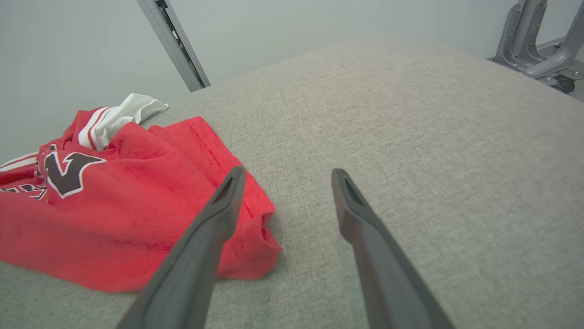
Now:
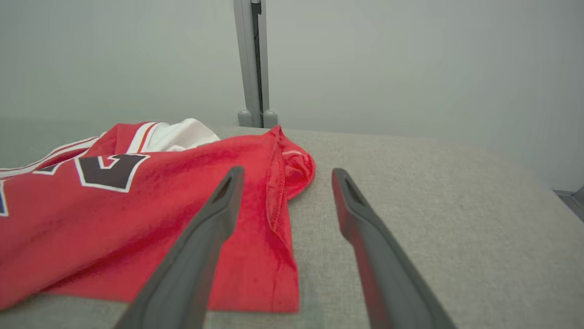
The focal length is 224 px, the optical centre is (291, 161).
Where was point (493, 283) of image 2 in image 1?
[360, 89]
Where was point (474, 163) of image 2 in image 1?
[357, 41]
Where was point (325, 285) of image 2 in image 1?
[245, 130]
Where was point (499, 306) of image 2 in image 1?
[364, 98]
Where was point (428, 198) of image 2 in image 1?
[318, 70]
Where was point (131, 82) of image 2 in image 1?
hidden
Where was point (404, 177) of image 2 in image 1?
[302, 67]
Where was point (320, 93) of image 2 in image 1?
[247, 56]
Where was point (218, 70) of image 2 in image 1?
[153, 71]
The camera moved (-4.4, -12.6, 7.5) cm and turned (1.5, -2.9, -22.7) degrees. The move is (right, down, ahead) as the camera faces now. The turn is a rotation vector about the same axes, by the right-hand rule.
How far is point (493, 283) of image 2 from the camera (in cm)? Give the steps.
Match in image 1: (360, 89)
Lens distortion: too large to triangulate
Estimated depth ~ 16.0 cm
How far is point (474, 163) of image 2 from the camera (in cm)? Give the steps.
Match in image 1: (357, 41)
Lens distortion: small
Corrected for the turn = (357, 41) rotated by (-1.5, 2.9, 22.7) degrees = (409, 83)
Disparity in y = 83 - 163 = -80 px
Pixels from centre = 83 - 161 = -78 px
Depth = (focal length * move down - pixels from centre * move ahead) / disparity = (224 * (-12.6) - (-78) * 7.5) / (-80) = (-2822.4 - (-585)) / (-80) = -2237.4 / (-80) = 28.0 cm
